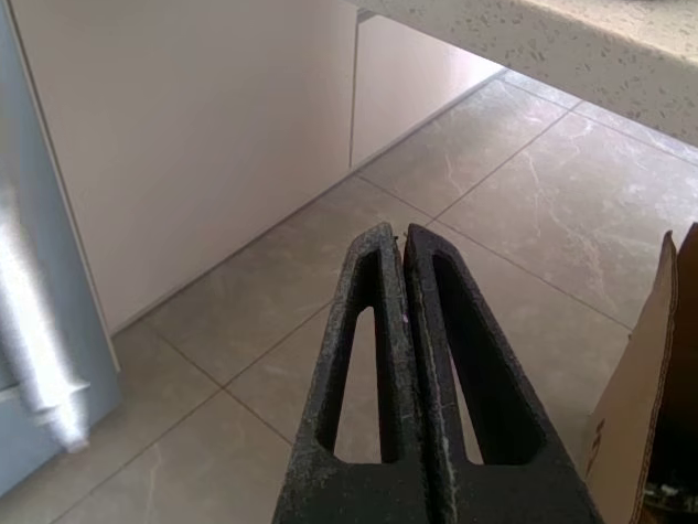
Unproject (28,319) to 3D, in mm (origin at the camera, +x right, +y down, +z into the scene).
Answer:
(-410, 73, 901)

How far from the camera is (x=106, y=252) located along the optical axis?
1072mm

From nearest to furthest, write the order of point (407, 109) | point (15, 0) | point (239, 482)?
point (15, 0) → point (239, 482) → point (407, 109)

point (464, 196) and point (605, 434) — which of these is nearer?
point (605, 434)

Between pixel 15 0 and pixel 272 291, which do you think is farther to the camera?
pixel 272 291

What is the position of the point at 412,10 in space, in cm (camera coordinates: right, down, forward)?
(3.6, -14.5, 41.5)

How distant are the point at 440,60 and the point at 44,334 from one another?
1.023 m

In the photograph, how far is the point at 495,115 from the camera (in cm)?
181.2

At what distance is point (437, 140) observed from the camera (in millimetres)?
1722

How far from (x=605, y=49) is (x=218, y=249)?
998mm

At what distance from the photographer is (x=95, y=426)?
3.687ft

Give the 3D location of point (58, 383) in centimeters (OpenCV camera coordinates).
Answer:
(-41.2, 17.2, 100.1)

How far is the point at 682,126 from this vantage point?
13.82 inches

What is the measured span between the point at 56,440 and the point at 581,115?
1438mm

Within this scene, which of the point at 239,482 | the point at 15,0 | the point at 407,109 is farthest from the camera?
the point at 407,109

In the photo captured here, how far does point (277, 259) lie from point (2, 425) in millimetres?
608

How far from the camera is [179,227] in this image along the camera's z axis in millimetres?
1173

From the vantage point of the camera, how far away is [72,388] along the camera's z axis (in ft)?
3.368

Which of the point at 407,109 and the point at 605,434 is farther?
the point at 407,109

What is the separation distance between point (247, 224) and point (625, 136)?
1019mm

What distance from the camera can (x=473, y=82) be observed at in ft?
5.776

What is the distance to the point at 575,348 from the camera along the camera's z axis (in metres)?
1.301

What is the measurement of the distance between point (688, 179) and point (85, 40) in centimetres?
137.5
